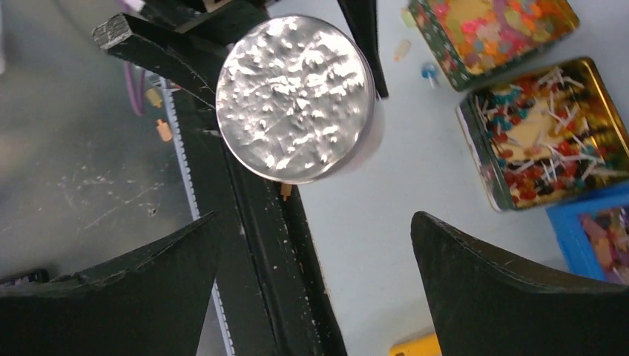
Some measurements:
What's the approach distance from the fingertips to the round silver lid, in inches?
2 in.

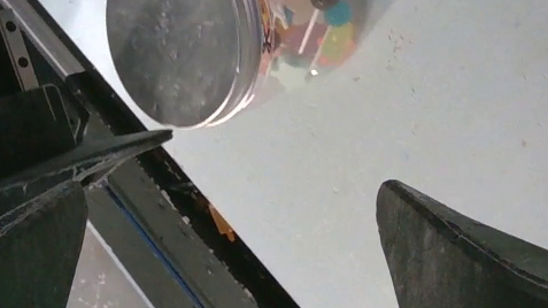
What's the approach distance from the fingertips to the round silver lid, in inches?
3 in.

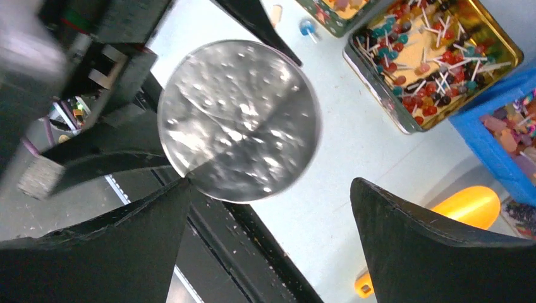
What's the approach distance from the fingertips to the blue bin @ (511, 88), in inches?
7 in.

